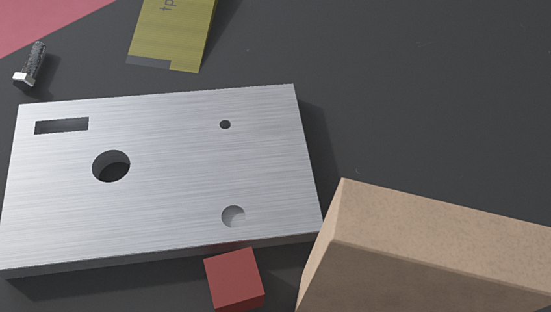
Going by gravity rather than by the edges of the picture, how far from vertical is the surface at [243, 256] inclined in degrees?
Roughly 90 deg
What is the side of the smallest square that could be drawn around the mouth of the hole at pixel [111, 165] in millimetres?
Roughly 22mm
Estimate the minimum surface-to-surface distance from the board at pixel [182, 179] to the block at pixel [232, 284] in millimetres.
Roughly 7mm
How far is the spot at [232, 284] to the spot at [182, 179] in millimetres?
Roughly 72mm
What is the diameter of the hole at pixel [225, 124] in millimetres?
Roughly 7mm
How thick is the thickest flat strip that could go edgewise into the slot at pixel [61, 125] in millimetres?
Roughly 10mm
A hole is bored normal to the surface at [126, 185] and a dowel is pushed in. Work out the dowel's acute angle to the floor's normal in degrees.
Roughly 0 deg
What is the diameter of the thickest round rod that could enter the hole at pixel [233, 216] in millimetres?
Roughly 14mm
